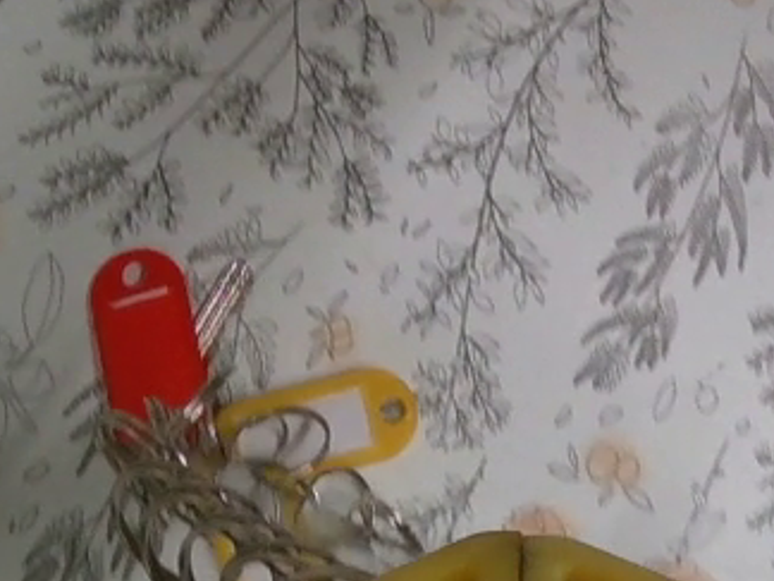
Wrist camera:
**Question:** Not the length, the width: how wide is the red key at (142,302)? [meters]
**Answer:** 0.022 meters wide.

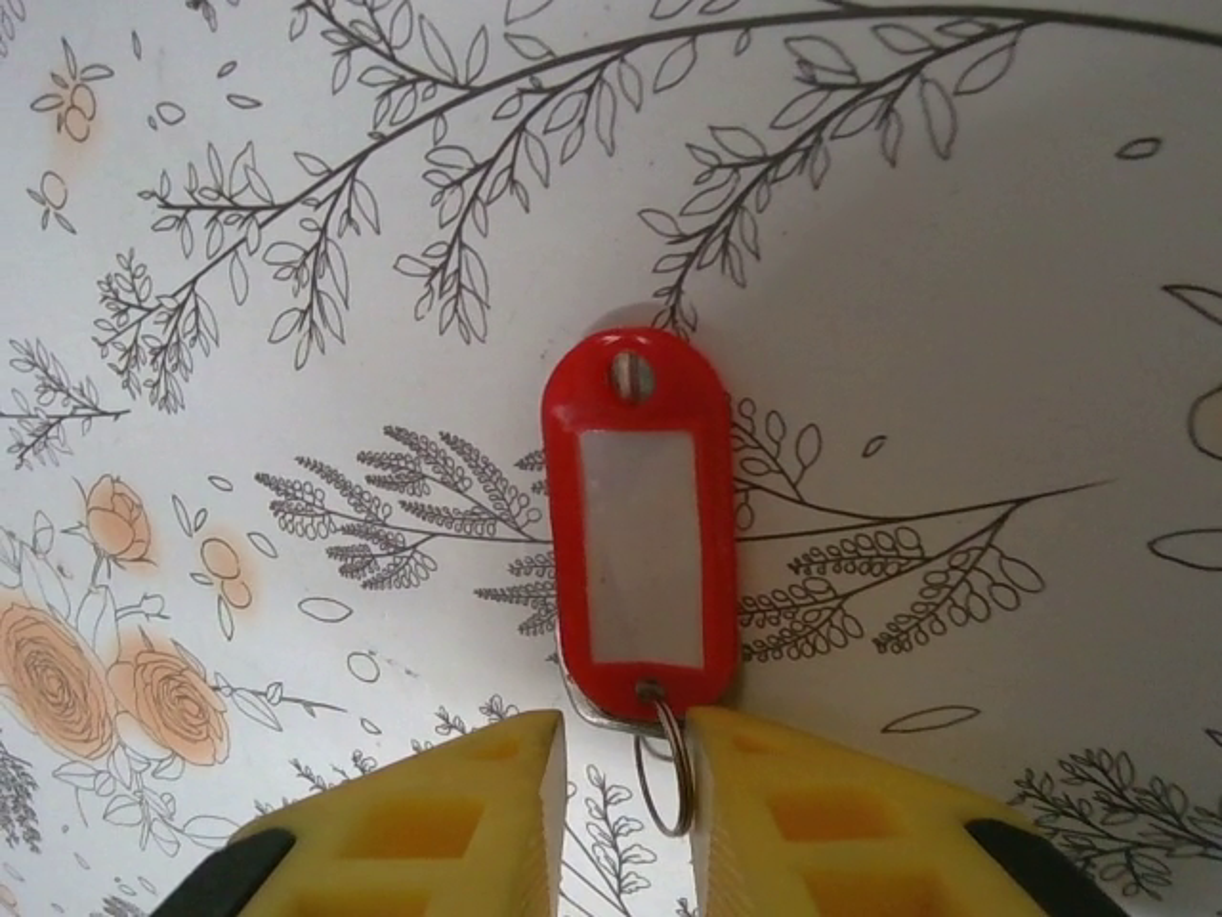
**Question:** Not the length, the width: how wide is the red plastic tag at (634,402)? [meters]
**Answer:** 0.023 meters wide.

